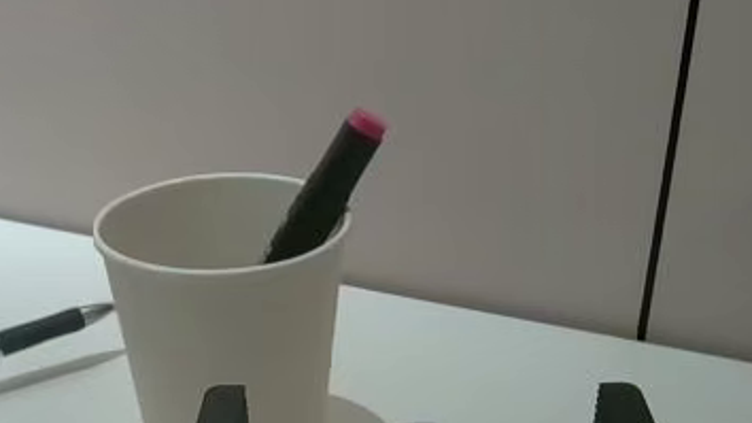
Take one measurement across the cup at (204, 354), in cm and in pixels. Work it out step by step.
Actual size ≈ 7.2 cm
Endpoints: (132, 374), (335, 320)
Size in pixels = √((335 - 132)² + (374 - 320)²) = 210 px
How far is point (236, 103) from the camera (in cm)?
47.4
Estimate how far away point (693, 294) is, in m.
0.423
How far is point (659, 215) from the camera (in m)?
0.414
